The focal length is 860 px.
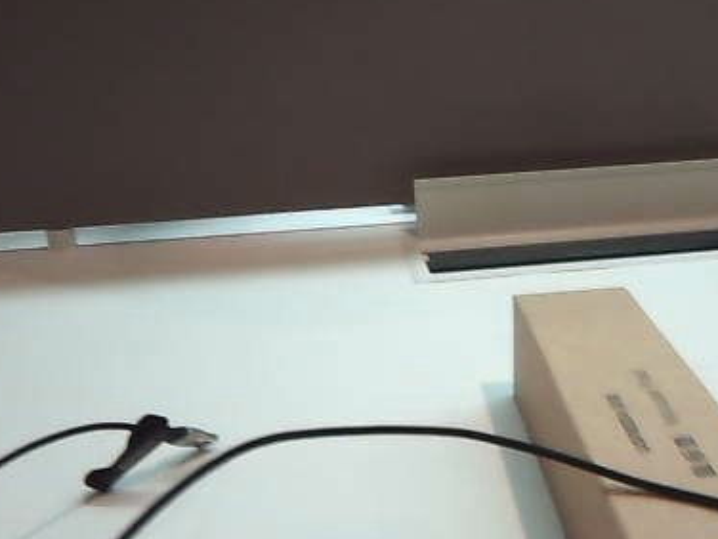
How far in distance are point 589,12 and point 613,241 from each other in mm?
205

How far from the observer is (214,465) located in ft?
1.530

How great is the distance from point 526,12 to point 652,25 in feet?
0.385

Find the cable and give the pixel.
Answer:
[394, 429]

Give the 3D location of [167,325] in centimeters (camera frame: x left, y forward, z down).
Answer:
(13.8, 64.7, 4.1)

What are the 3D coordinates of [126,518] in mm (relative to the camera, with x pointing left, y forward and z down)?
(111, 434, 120)

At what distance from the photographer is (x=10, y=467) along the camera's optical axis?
48.6cm

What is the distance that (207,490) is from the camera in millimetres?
449

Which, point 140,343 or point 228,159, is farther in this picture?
point 228,159

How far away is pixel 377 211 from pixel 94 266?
260 mm

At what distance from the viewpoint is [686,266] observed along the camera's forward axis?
68.2cm

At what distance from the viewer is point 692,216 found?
2.595ft

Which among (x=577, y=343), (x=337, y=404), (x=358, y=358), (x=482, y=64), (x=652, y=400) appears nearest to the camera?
(x=652, y=400)

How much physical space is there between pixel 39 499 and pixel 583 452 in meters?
0.276

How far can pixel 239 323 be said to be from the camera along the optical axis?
25.25 inches

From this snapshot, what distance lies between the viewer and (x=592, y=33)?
76.0 cm

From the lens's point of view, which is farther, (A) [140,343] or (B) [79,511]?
(A) [140,343]

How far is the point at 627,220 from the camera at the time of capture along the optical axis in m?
0.789
